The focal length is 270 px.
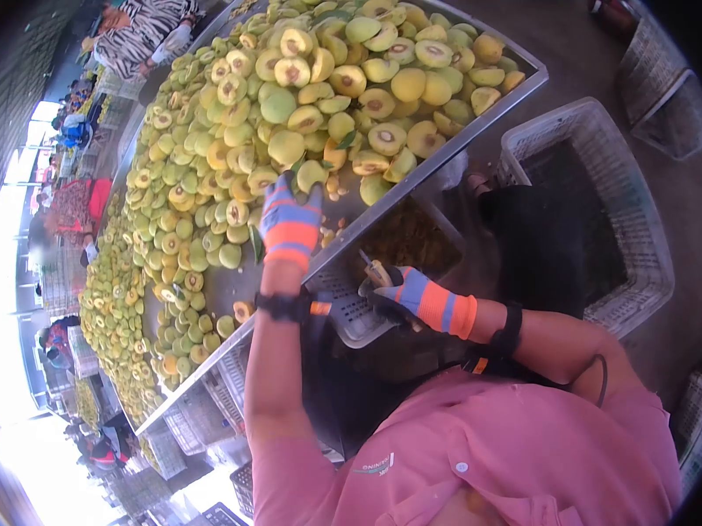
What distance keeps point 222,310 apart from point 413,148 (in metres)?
0.57

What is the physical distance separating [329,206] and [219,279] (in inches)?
14.34

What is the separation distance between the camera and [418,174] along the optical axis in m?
0.38

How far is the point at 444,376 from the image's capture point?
1.258ft

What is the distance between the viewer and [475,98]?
32.8 centimetres

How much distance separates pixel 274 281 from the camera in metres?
0.34

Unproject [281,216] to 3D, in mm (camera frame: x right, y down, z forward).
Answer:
(-94, -64, 356)

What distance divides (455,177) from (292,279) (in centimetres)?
33.5

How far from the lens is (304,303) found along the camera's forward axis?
13.92 inches

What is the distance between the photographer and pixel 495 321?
0.923ft

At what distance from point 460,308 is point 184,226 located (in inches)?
27.03

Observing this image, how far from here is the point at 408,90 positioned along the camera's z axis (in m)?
0.34

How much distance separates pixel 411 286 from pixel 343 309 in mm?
403

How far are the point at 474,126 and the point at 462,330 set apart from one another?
0.29 metres

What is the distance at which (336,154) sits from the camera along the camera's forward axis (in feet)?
1.41

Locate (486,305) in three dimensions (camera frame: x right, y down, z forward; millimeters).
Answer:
(162, 49, 290)

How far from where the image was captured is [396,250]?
80.4 centimetres

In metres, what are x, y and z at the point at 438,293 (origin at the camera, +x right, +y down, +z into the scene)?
(0.107, 0.036, 0.316)
